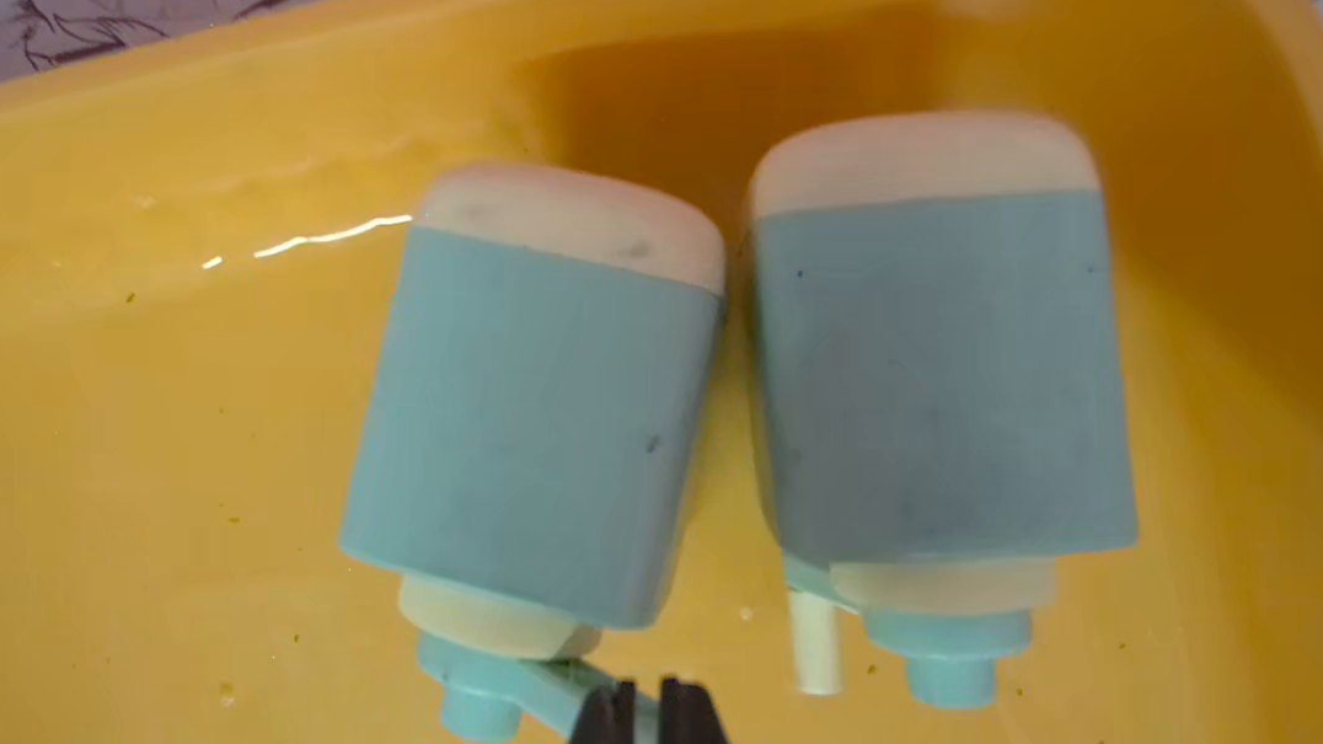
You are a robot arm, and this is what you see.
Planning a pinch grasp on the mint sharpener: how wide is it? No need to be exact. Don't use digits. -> Fifty-three millimetres.
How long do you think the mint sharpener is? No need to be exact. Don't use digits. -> Eighty-eight millimetres.
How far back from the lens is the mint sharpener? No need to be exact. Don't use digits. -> One hundred twenty-eight millimetres.
